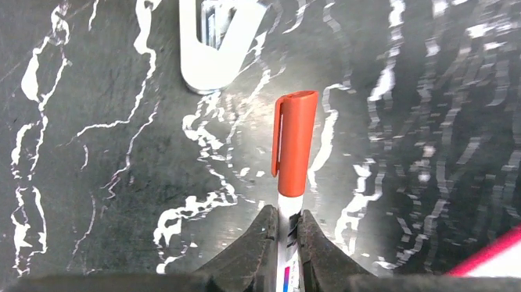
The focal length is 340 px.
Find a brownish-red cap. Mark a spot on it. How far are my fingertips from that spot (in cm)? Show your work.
Where the fingertips would meet: pixel (287, 215), depth ≈ 14.9 cm
Brownish-red cap: pixel (295, 105), depth ≈ 12.2 cm
Ahead = object depth − fingertip depth = 12.2 − 14.9 = -2.7 cm
Right of the fingertips ≈ 0.3 cm
Down from the fingertips ≈ -4.3 cm
Distance = √(ahead² + right² + down²) = √((-2.7)² + 0.3² + (-4.3)²) = 5.1 cm
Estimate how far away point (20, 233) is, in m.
0.217
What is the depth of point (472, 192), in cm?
29.8
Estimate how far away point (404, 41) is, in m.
0.266
